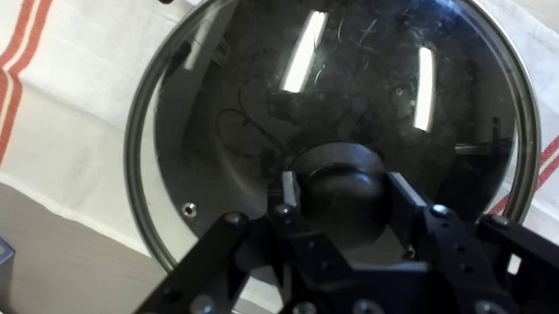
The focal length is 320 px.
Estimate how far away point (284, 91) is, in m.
0.212
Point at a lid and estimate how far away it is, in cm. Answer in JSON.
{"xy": [288, 75], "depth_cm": 21.0}
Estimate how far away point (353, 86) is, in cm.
21.1
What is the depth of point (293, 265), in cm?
9.8
